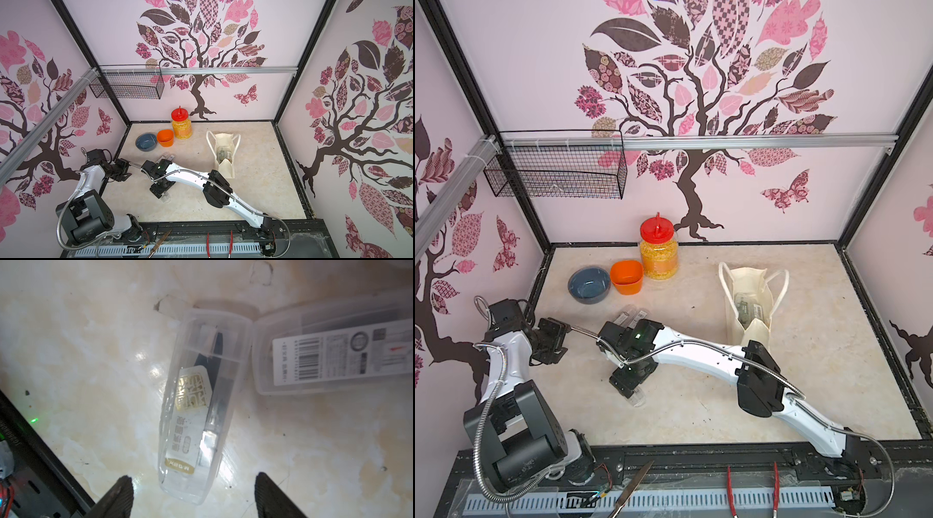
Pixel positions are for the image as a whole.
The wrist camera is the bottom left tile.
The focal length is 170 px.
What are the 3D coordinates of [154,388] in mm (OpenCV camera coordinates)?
(-40, -1, 129)

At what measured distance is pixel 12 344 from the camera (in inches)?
5.27

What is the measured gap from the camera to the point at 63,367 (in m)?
0.133

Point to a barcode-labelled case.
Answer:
[353, 355]

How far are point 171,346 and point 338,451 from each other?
134 millimetres

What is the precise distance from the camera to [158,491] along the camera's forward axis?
153 millimetres

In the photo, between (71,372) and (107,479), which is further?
(107,479)

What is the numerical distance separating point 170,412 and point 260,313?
8.3 cm

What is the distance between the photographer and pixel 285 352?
0.321 feet

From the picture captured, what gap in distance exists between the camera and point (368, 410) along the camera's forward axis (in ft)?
0.386

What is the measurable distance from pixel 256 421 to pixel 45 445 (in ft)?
0.642

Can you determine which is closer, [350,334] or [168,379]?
[350,334]

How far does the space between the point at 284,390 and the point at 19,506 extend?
0.276 meters

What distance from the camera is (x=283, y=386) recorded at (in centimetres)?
10.2

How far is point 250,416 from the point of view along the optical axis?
0.127 metres

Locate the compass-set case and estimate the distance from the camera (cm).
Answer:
(199, 409), 11.3 cm

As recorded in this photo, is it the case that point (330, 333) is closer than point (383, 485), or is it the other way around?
point (330, 333)

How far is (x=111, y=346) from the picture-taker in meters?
0.125

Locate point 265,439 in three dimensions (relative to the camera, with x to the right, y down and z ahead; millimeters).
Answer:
(42, 34, 130)
